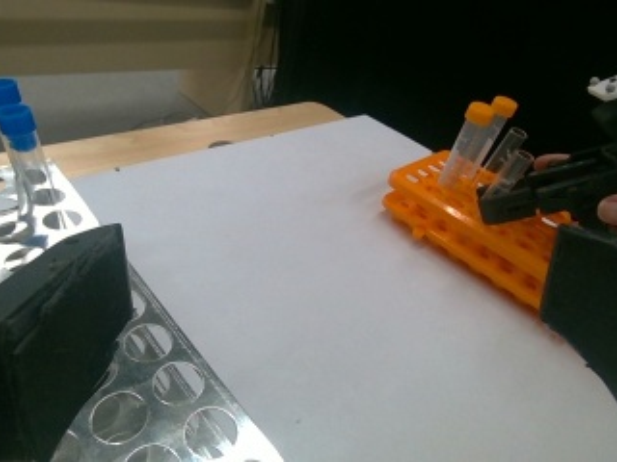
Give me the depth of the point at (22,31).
roughly 1.23 m
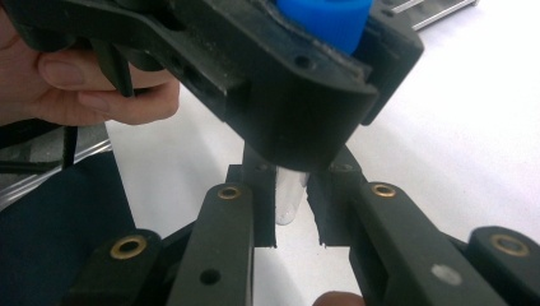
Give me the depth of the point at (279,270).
roughly 0.16 m
